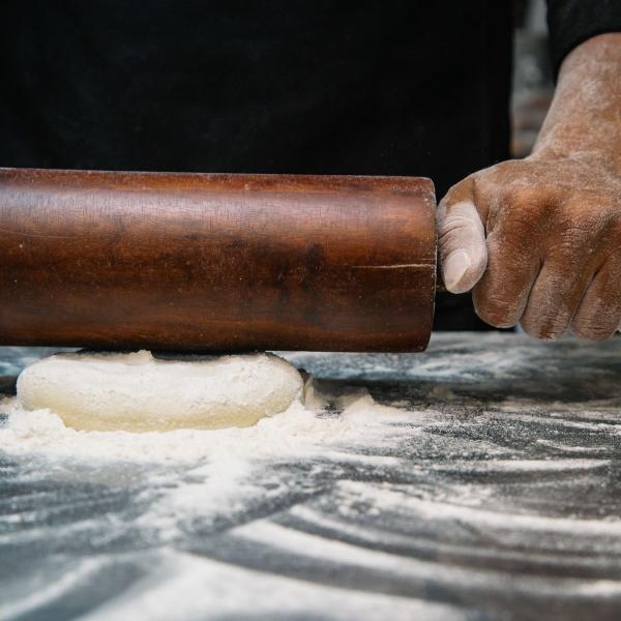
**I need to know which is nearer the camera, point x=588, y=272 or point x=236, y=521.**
point x=236, y=521

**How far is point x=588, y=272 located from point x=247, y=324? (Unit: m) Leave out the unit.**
0.174

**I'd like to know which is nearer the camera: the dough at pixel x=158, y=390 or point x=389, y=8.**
dough at pixel x=158, y=390

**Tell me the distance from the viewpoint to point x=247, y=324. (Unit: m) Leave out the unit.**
0.557

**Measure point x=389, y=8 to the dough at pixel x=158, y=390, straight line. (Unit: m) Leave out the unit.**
0.350

